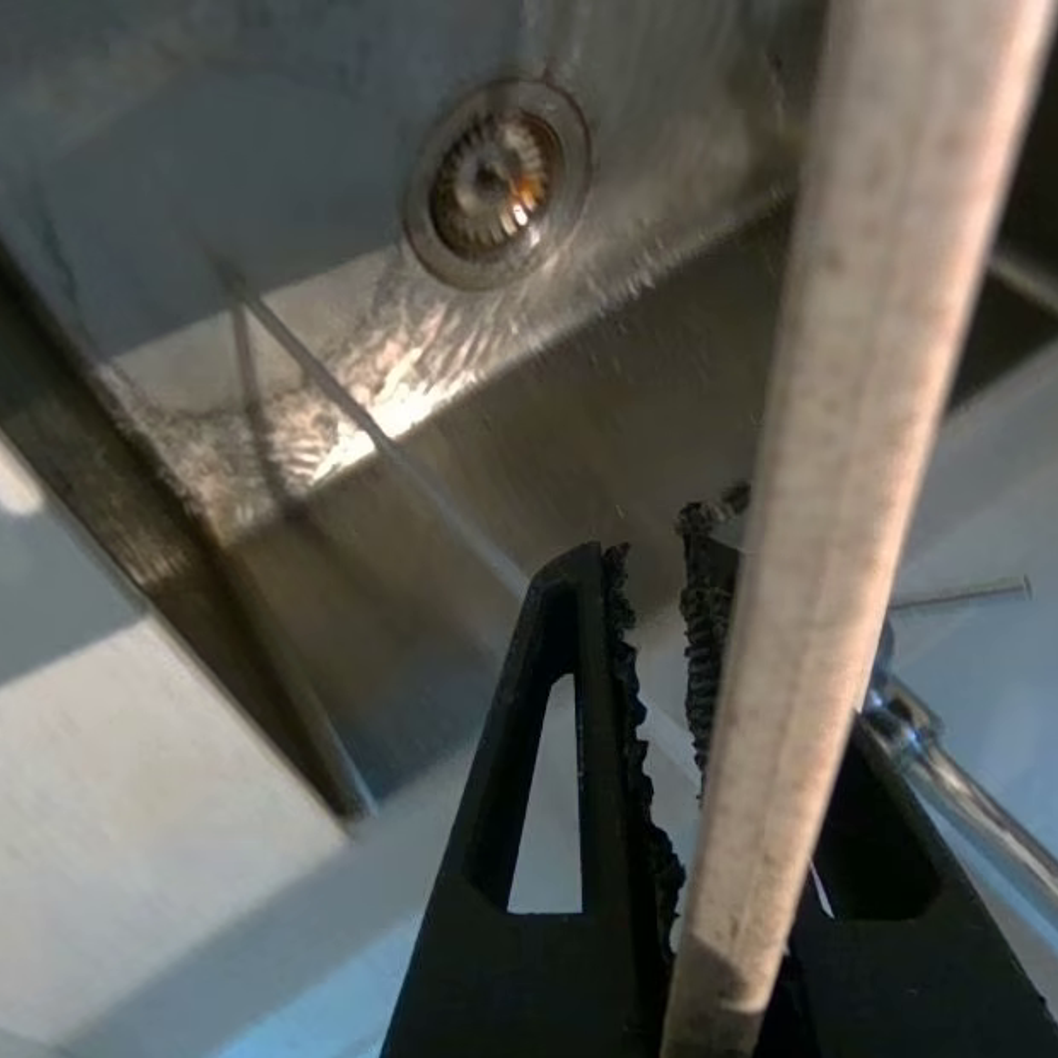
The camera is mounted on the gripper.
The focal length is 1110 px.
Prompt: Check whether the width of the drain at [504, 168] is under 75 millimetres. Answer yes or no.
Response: No.

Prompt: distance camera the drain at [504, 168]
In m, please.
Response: The depth is 0.633 metres.

